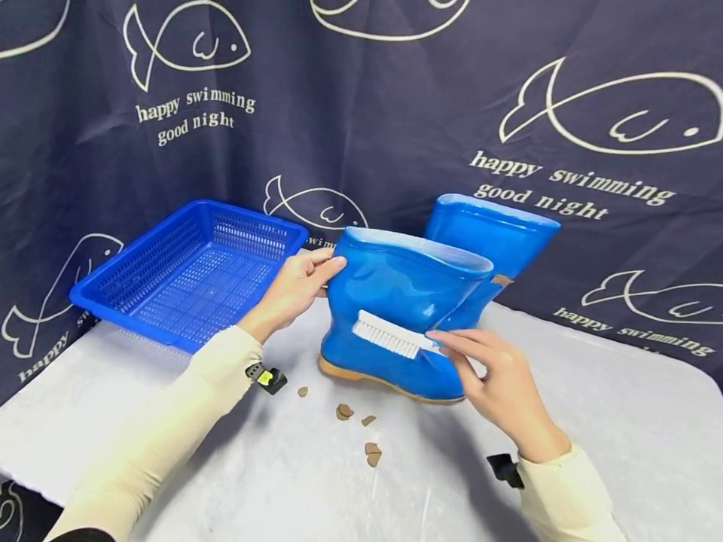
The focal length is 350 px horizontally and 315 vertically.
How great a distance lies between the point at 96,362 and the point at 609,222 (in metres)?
0.817

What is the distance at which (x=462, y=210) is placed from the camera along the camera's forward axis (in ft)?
1.689

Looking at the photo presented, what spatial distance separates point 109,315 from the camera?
0.460 meters

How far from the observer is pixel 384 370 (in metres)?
0.530

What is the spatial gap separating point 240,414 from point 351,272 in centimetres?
28.0

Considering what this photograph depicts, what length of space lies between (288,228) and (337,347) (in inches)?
11.75

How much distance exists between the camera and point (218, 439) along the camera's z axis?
453 mm

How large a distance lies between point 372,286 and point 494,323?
365 mm

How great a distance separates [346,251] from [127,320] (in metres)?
0.329

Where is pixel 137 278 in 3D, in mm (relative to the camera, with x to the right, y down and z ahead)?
(-400, 15, 583)

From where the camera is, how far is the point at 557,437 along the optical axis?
37.6 cm

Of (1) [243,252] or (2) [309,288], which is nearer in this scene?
(2) [309,288]

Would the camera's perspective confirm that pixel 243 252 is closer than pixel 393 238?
No

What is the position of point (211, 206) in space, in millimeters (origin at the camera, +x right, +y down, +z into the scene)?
(-309, -149, 696)

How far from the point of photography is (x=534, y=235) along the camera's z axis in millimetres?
525

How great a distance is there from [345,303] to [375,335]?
2.50 inches

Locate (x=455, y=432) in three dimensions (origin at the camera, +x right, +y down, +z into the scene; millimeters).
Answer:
(131, 256, 532)

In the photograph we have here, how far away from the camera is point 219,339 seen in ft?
1.204

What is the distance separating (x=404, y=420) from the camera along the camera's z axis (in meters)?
0.531

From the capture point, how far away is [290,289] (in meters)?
0.393

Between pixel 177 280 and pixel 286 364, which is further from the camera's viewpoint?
pixel 177 280

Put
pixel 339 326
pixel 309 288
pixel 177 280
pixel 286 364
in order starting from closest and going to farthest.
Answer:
pixel 309 288 < pixel 339 326 < pixel 286 364 < pixel 177 280

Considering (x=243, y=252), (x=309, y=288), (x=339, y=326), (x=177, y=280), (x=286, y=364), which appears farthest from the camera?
(x=243, y=252)
